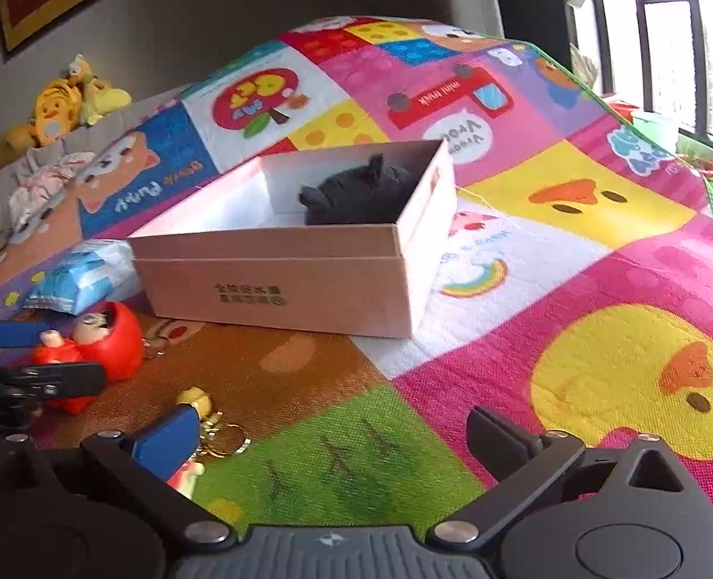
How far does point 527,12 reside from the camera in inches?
34.05

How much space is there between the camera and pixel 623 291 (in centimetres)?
22.9

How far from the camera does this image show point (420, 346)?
0.229 meters

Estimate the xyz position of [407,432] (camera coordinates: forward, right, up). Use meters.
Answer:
(0.180, 0.023, -0.063)

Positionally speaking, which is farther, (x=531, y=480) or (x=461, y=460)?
(x=461, y=460)

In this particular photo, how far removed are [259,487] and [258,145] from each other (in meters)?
0.445

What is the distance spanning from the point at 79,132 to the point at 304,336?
1.459 m

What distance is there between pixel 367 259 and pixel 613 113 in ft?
1.633

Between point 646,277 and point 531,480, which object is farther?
point 646,277

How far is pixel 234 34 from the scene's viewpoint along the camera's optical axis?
3.902 ft

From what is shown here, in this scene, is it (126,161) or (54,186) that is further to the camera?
(54,186)

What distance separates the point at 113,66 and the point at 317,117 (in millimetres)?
1293

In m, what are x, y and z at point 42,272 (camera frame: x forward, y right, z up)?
(0.418, -0.385, 0.026)

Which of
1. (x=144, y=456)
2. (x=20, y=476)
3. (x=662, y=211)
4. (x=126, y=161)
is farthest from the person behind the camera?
(x=126, y=161)

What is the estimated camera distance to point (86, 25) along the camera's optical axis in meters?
1.164

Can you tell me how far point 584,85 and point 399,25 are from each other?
0.328m

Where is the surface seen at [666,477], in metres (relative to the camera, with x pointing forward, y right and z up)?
(0.065, 0.067, -0.038)

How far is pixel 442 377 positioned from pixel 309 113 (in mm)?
426

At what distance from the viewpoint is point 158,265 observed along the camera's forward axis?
0.266m

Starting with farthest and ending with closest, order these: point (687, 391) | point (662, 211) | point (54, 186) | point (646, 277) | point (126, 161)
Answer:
point (54, 186), point (126, 161), point (662, 211), point (646, 277), point (687, 391)

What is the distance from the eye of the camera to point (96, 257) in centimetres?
35.2

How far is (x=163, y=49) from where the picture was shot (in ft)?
3.989

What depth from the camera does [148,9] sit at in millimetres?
1150
